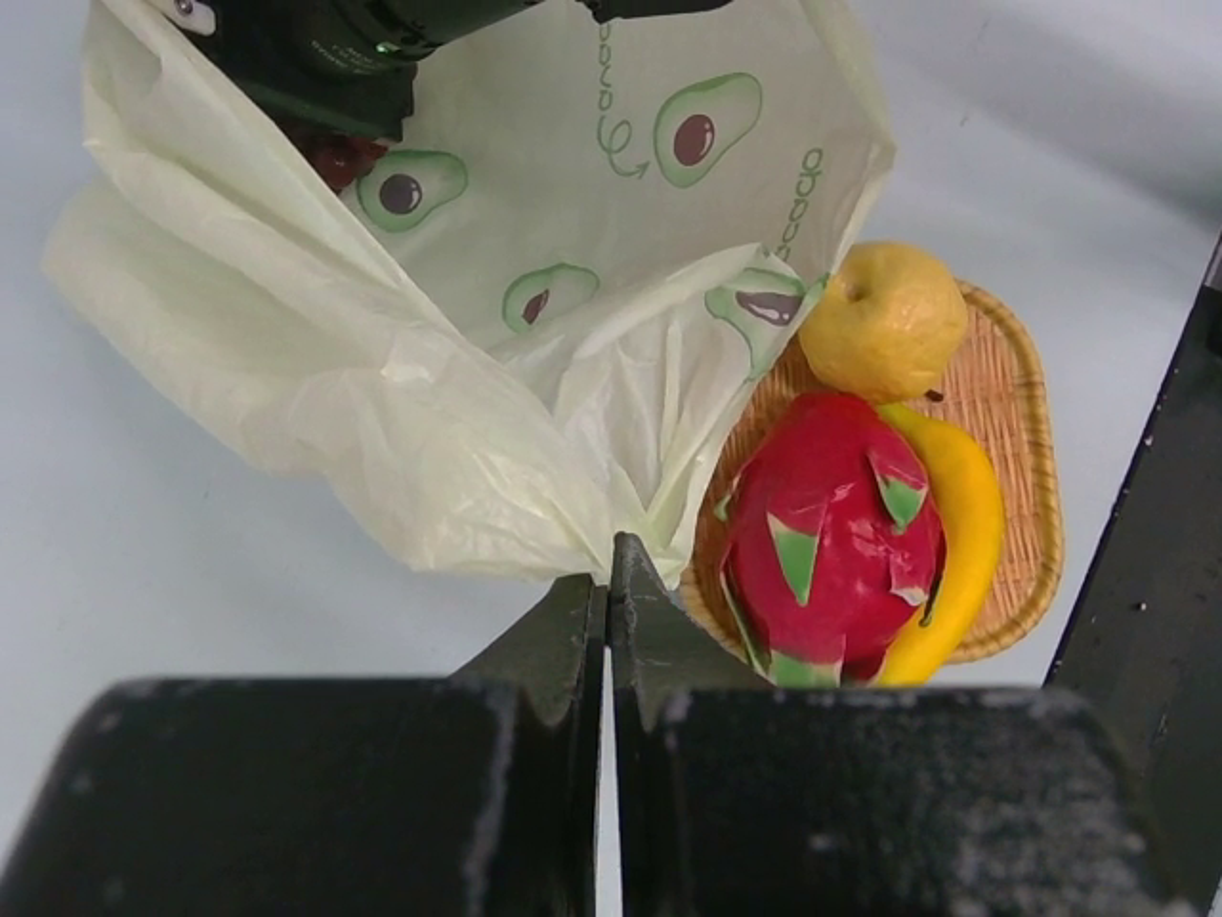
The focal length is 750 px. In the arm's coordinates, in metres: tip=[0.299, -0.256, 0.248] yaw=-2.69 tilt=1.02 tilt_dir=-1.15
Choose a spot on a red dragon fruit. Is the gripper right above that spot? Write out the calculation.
Red dragon fruit: at (833, 549)
Spot straight below the gripper: (592, 564)
Gap right in the picture ≈ 0.095 m
Gap up in the picture ≈ 0.005 m
Picture right, in the arm's axes = (cos(yaw), sin(yaw)) = (cos(-2.69), sin(-2.69)) = (-0.900, -0.436)
Picture up, in the arm's axes = (-sin(yaw), cos(yaw)) = (0.436, -0.900)
Move = gap right × picture right + gap up × picture up = 0.095 × (-0.900, -0.436) + 0.005 × (0.436, -0.900) = (-0.083, -0.046) m
New position = tip + move = (0.299, -0.256) + (-0.083, -0.046) = (0.216, -0.302) m
Distance to move = √((-0.083)² + (-0.046)²) = 0.095 m
Lined up (within 0.02 m)? 0.095 ≥ 0.02, so no
